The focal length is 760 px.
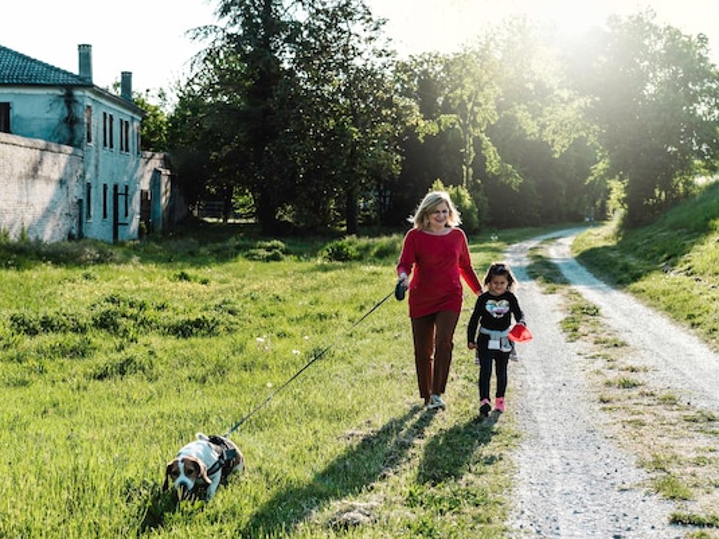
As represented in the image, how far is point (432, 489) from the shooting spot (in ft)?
17.7

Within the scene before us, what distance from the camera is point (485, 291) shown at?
7.65m

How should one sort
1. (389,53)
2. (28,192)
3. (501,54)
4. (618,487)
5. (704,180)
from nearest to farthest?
(618,487) < (28,192) < (704,180) < (389,53) < (501,54)

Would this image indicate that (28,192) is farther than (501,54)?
No

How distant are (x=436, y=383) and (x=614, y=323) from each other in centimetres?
714

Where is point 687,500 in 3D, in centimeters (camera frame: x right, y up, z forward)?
(222, -157, 519)

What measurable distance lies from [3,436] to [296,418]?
2.71 meters

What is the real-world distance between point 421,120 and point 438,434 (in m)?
41.1

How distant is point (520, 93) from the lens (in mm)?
63766

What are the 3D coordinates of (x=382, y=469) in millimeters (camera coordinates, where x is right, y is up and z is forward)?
(176, -1553, 5880)

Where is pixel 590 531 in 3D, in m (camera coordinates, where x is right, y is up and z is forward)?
(1.44, -1.63, 4.76)

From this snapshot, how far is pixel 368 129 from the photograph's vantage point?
138 feet

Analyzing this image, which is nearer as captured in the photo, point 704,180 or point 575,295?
point 575,295

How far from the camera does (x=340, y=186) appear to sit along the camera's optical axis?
137 feet

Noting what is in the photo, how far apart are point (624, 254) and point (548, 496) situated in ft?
77.5

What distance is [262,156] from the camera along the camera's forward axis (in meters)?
41.6

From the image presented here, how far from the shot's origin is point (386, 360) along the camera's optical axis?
1049cm

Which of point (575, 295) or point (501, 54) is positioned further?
point (501, 54)

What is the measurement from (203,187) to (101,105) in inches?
777

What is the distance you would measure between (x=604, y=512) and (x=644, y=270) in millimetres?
17785

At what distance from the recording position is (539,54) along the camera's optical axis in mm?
40772

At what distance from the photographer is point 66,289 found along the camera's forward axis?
54.9 feet

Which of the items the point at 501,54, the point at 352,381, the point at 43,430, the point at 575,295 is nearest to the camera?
the point at 43,430
